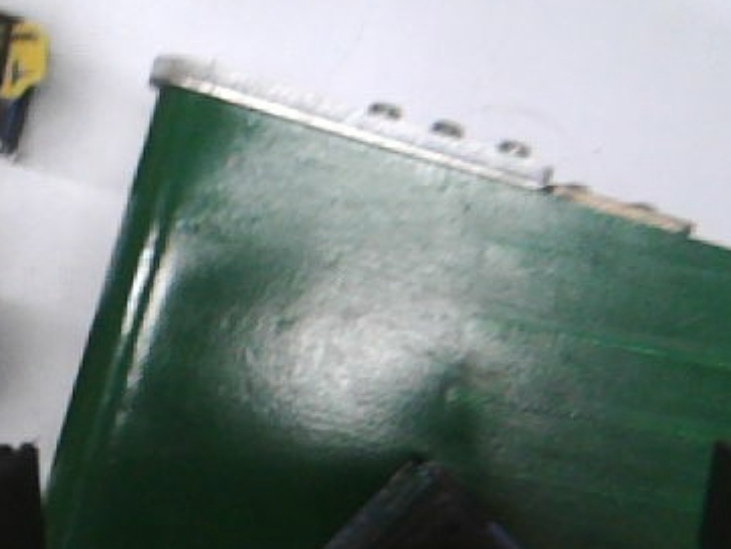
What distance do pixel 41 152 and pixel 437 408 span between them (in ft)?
0.41

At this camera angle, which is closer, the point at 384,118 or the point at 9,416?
the point at 384,118

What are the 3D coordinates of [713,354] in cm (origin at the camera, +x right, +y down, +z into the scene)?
(7.2, 1.7, 20.4)

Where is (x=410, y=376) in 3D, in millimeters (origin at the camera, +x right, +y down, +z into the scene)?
(9, 20, 196)

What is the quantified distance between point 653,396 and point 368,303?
0.06 m

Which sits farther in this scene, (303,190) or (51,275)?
(51,275)

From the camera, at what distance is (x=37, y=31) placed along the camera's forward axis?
0.22m

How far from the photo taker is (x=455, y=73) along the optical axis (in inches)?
10.63

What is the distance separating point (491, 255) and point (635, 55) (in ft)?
0.36

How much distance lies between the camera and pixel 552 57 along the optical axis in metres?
0.27

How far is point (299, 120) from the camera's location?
192 millimetres

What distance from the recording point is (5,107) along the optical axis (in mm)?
225

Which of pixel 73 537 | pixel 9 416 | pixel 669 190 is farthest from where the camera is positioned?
pixel 669 190

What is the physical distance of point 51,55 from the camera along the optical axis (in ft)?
0.84

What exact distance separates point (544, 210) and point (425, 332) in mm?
34

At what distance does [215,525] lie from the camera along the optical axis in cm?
19.0

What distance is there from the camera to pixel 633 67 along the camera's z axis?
10.89 inches

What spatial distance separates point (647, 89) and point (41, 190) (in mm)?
165

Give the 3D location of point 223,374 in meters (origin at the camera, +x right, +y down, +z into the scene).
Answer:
(-0.027, 0.019, 0.191)

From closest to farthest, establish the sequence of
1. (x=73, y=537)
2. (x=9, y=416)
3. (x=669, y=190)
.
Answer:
(x=73, y=537)
(x=9, y=416)
(x=669, y=190)

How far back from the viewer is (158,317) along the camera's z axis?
0.19m

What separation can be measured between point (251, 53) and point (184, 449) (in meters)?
0.12

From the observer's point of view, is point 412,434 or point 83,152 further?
point 83,152
